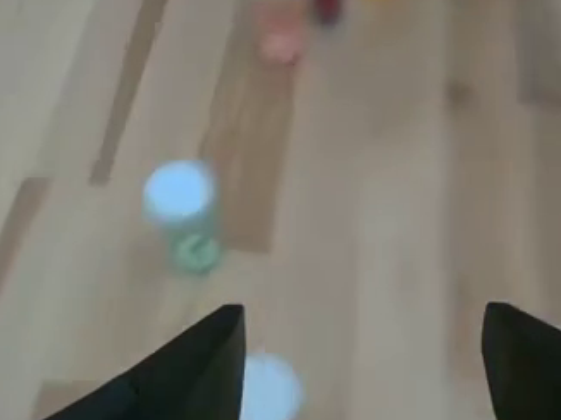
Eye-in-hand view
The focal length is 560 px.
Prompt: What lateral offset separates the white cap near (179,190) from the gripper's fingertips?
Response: 6 cm left

